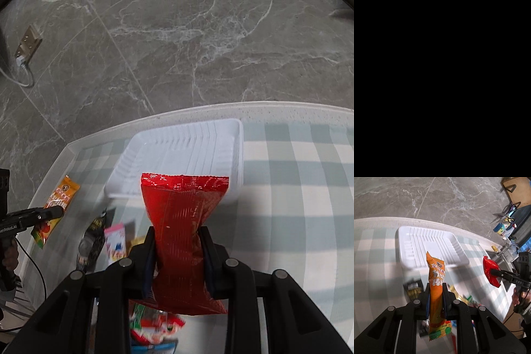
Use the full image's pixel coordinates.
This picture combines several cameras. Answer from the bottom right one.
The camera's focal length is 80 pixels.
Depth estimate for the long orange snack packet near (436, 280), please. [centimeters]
11.0cm.

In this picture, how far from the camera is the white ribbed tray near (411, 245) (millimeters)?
340mm.

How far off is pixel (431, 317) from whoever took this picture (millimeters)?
79mm.

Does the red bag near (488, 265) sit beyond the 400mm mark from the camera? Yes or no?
No.

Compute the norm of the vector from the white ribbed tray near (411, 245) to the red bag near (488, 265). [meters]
0.302m.

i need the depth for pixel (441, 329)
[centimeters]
7.6cm.

